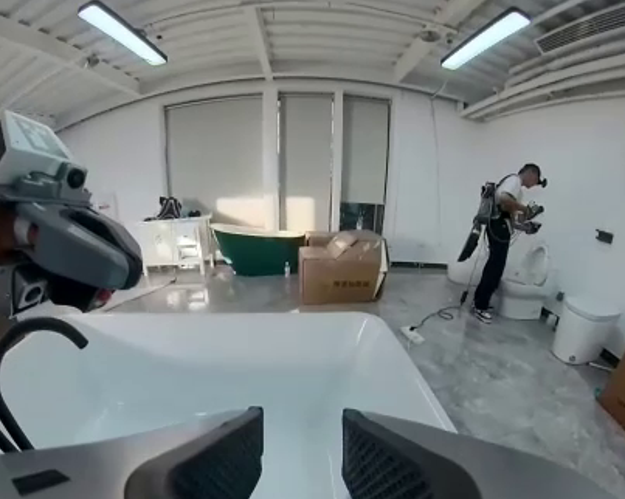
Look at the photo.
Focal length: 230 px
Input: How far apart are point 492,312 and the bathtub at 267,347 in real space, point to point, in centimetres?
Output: 257.0 centimetres.
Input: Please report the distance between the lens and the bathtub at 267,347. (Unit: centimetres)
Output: 82.6 centimetres.
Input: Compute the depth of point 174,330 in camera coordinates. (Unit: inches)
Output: 31.4 inches.
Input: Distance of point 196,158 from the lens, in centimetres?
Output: 337.4 centimetres.
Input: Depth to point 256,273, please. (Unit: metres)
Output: 3.084 metres.
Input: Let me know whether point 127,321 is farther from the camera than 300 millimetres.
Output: Yes.
